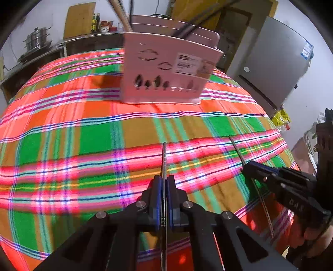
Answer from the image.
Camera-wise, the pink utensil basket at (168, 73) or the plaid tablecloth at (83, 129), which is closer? The plaid tablecloth
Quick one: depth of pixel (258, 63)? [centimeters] 71.4 cm
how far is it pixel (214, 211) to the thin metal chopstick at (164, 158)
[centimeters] 8.2 cm
